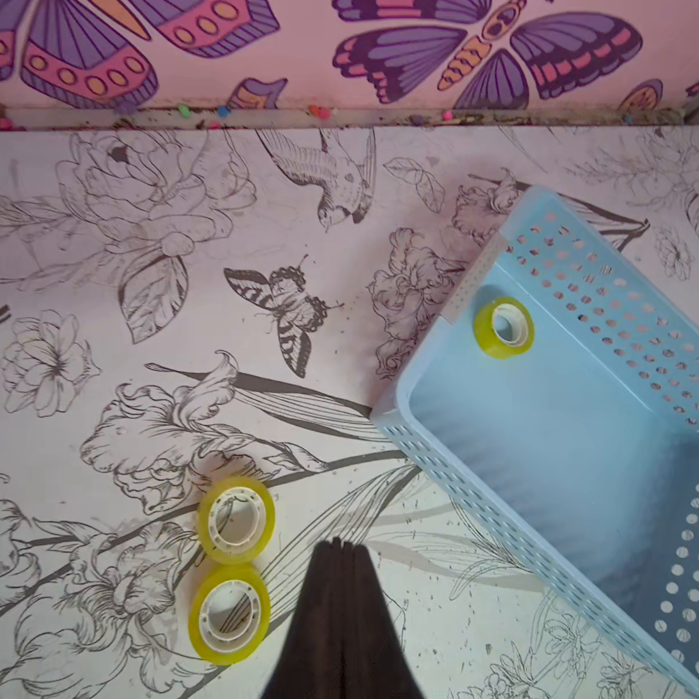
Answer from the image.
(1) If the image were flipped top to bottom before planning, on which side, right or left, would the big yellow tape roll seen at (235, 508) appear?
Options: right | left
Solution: left
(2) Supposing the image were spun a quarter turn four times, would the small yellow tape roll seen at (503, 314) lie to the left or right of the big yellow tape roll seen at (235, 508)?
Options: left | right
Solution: right
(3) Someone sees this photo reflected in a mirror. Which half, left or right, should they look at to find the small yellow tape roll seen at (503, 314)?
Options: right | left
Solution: left
